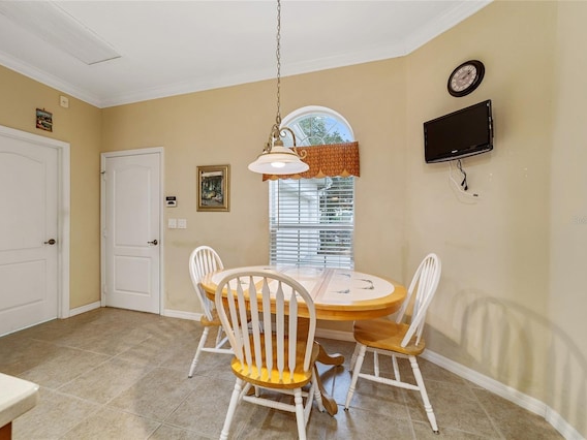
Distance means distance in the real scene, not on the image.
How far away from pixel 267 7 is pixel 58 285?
3648 mm

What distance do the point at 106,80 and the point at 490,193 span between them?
3970 mm

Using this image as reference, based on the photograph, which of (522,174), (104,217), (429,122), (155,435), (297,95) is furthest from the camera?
(104,217)

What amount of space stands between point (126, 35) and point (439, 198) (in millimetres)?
3051

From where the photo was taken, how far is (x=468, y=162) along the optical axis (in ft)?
7.20

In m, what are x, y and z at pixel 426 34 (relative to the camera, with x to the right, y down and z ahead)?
(1.11, -1.57, 2.42)

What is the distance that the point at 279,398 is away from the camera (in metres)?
1.86

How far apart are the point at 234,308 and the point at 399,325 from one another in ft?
4.11

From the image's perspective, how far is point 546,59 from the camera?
179 cm

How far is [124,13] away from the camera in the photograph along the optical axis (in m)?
2.12

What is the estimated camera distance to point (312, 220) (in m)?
2.92

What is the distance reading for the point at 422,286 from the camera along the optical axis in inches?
75.3

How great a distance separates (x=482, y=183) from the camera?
211 cm

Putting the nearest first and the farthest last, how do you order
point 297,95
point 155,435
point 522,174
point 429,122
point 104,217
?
point 155,435, point 522,174, point 429,122, point 297,95, point 104,217

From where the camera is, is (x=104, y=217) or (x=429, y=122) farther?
(x=104, y=217)

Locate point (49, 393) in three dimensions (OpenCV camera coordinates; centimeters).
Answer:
(-169, 120, 182)

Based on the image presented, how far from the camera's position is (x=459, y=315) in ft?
7.40

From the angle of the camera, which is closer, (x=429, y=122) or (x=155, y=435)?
(x=155, y=435)

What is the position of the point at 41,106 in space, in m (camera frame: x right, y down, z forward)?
(-2.77, -1.24, 2.90)

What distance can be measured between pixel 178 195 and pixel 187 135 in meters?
0.72

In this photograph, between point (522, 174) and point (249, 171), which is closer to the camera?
point (522, 174)

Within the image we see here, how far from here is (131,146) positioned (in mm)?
3439

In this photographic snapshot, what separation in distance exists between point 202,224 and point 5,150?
204 centimetres
